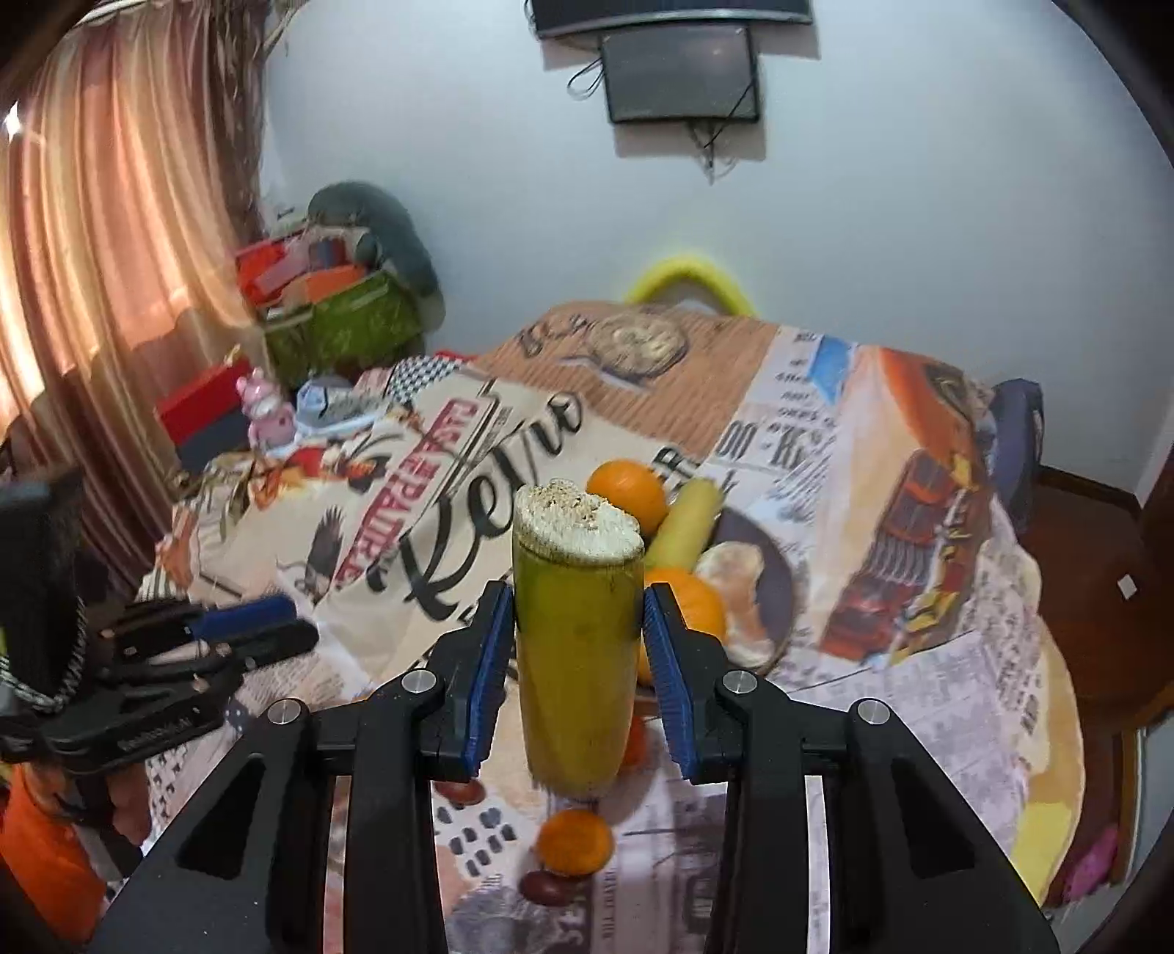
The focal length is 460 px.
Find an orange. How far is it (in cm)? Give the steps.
Location: (625, 485)
Opposite edges: (600, 466), (664, 516)
Span in pixels = sqrt((664 - 600)**2 + (516 - 466)**2) = 81 px
Real span ~ 5.9 cm
Distance = focal length * real span / span in pixels = 460 * 5.9 / 81 = 33.5 cm
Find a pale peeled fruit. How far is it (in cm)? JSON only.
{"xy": [731, 568], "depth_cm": 29.9}
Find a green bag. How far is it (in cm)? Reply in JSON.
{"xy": [365, 326], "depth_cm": 135.6}
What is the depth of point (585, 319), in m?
0.57
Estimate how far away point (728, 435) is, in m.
0.44
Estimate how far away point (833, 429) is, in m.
0.40
